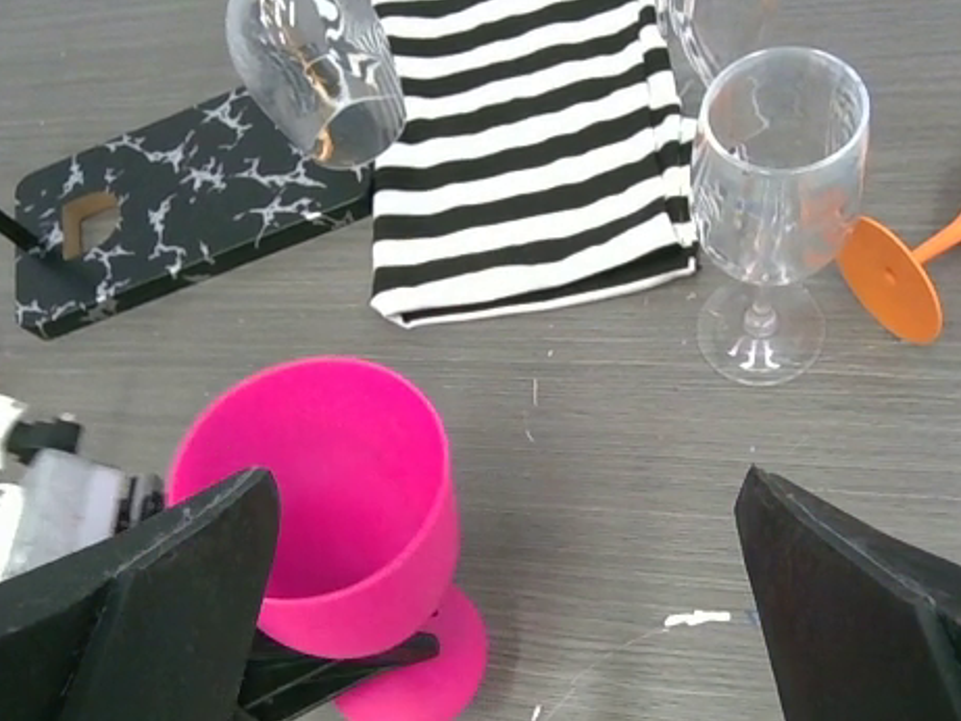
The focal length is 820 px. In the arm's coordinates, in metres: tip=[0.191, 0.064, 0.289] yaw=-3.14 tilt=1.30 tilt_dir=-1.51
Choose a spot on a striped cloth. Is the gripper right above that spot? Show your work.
Striped cloth: at (534, 180)
Spot straight below the gripper: (639, 656)
Gap right in the picture: about -0.047 m
Gap up in the picture: about 0.285 m
Picture right, in the arm's axes = (cos(yaw), sin(yaw)) = (cos(-3.14), sin(-3.14)) = (-1.000, -0.002)
Picture up, in the arm's axes = (-sin(yaw), cos(yaw)) = (0.002, -1.000)
Move = gap right * picture right + gap up * picture up = -0.047 * (-1.000, -0.002) + 0.285 * (0.002, -1.000) = (0.048, -0.285) m
New position = tip + move = (0.191, 0.064) + (0.048, -0.285) = (0.239, -0.221) m
Distance to move = sqrt(0.048^2 + (-0.285)^2) = 0.289 m
Lined up (within 0.02 m)? 0.289 >= 0.02, so no
